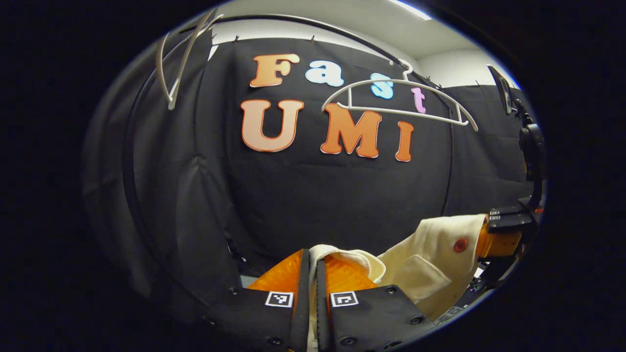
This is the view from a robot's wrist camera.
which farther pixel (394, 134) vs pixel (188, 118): pixel (394, 134)
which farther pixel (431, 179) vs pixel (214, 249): pixel (431, 179)
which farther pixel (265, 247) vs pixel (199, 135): pixel (265, 247)
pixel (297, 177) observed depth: 0.797 metres
